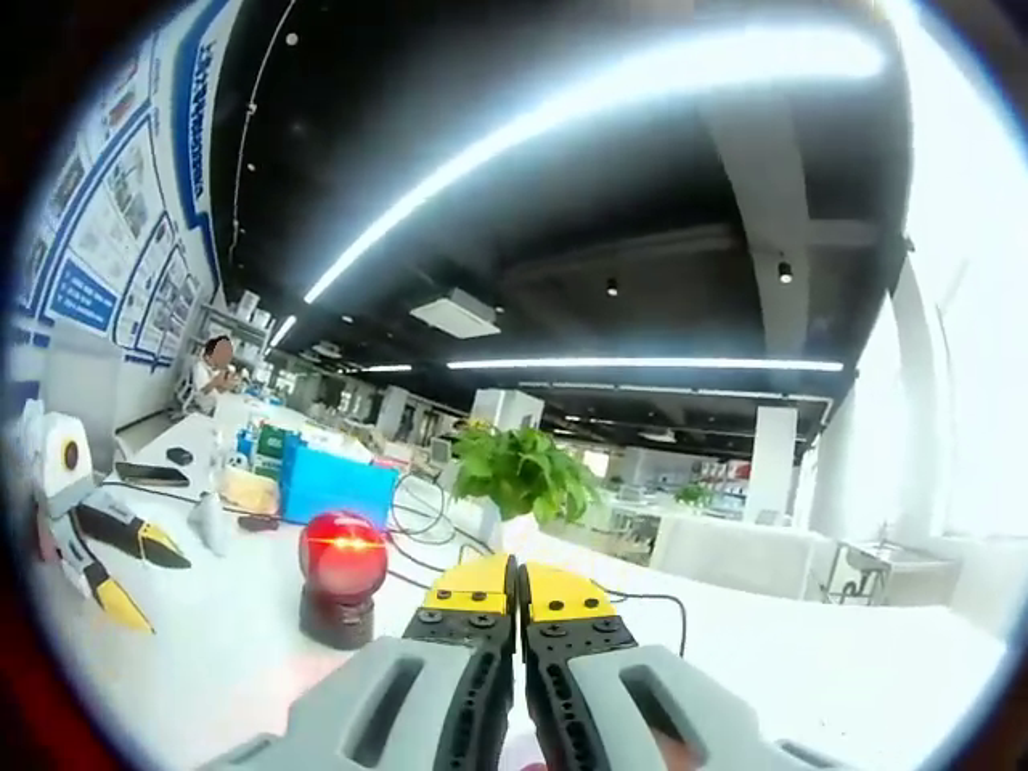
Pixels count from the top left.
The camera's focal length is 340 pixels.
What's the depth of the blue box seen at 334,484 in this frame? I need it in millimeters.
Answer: 530 mm
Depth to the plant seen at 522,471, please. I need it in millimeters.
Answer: 719 mm
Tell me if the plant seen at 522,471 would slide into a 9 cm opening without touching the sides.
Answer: no
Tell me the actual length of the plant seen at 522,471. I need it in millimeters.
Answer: 311 mm
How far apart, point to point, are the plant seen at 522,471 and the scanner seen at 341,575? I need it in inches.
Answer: 20 in
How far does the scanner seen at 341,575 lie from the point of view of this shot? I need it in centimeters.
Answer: 24 cm
